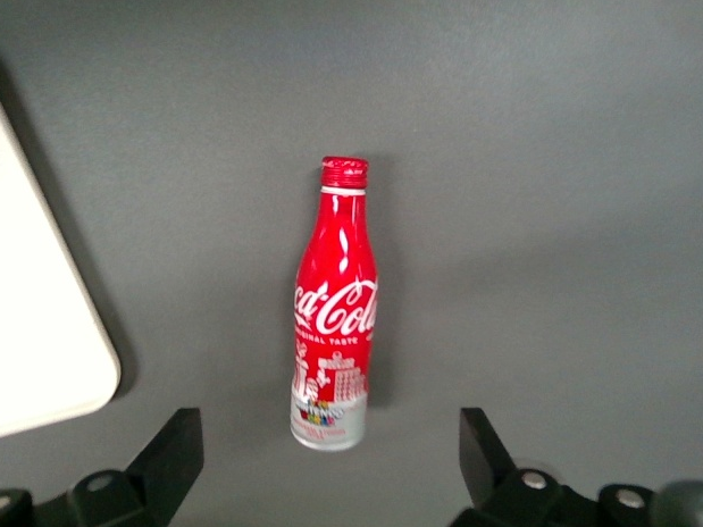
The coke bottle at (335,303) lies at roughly 25 centimetres from the camera.
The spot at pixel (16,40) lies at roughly 27 centimetres from the camera.
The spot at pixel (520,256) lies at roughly 30 centimetres from the camera.
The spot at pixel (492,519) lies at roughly 8 centimetres from the camera.
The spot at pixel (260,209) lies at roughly 29 centimetres from the camera.
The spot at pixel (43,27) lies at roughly 26 centimetres from the camera.
